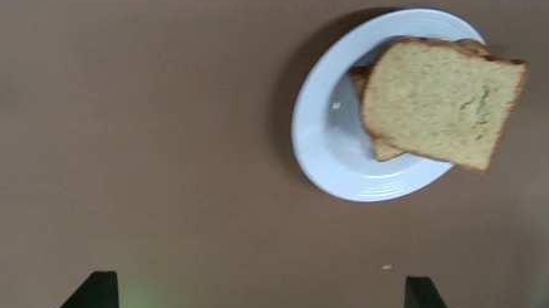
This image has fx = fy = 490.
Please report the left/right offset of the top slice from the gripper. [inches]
right: 5.7 in

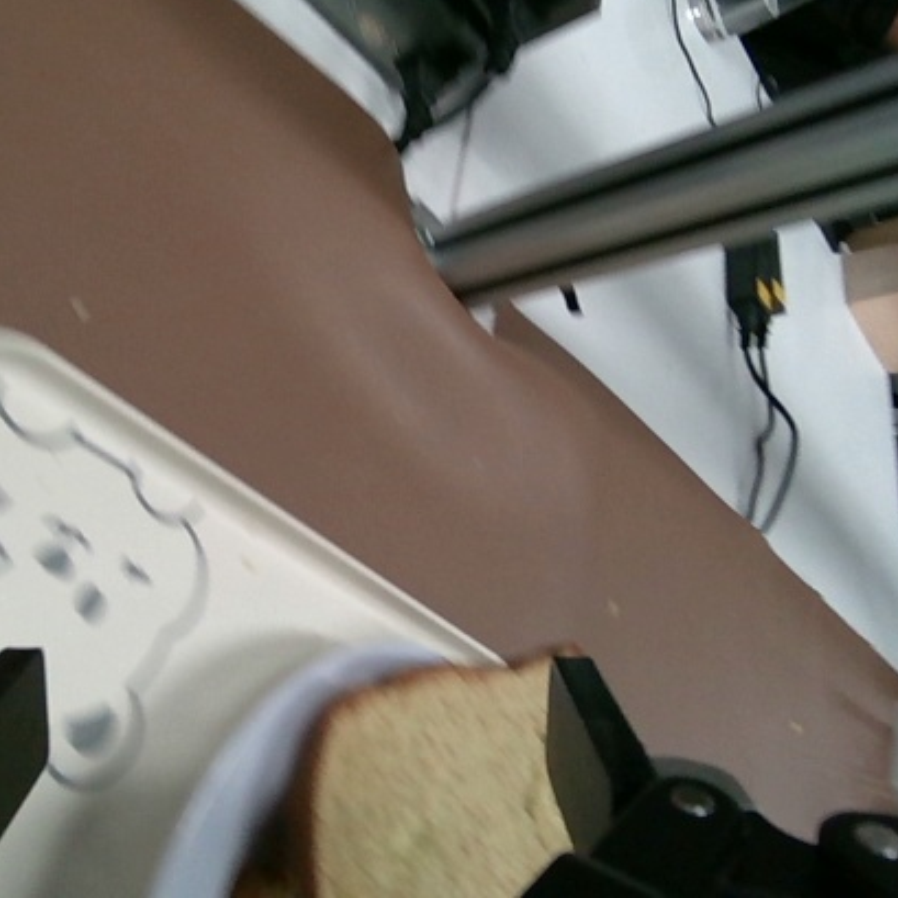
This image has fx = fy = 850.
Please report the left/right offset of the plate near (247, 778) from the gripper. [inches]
left: 1.0 in

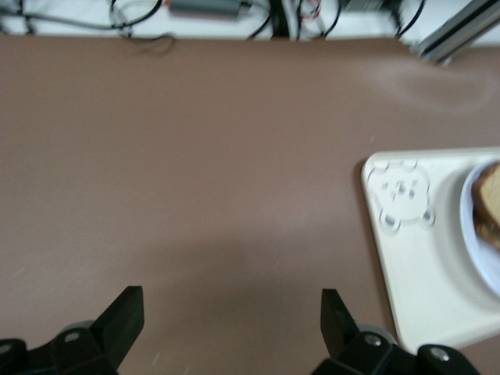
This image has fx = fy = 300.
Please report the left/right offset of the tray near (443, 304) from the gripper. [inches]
right: 10.7 in

